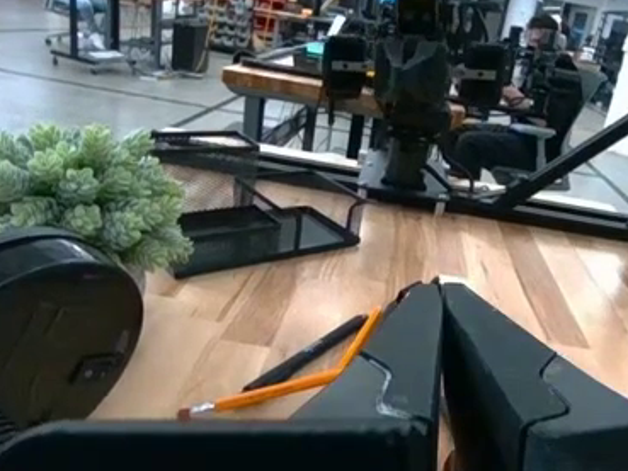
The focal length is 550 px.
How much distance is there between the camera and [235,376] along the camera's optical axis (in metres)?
0.38

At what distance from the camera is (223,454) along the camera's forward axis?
0.04 m

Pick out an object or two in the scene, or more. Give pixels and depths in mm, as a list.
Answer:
- orange pencil (285, 388): 355 mm

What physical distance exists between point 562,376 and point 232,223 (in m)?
0.51

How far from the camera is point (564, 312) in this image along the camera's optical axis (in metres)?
0.50

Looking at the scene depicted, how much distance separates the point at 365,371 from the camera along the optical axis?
6.9 cm

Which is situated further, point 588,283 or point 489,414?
point 588,283

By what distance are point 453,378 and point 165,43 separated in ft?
18.01

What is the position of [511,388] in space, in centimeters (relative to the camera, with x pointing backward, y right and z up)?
(-6.3, 2.3, -1.8)

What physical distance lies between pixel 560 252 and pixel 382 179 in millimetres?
259

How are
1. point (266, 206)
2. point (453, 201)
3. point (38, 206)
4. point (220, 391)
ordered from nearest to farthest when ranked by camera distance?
point (38, 206) < point (220, 391) < point (266, 206) < point (453, 201)

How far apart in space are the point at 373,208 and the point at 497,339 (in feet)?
2.09

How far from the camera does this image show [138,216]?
343 millimetres

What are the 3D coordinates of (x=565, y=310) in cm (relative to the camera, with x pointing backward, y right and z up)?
(-50.5, 24.3, -7.3)

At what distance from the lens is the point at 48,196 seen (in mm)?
337

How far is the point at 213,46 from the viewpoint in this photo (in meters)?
4.93

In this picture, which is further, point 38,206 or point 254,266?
point 254,266

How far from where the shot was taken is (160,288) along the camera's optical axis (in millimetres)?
469
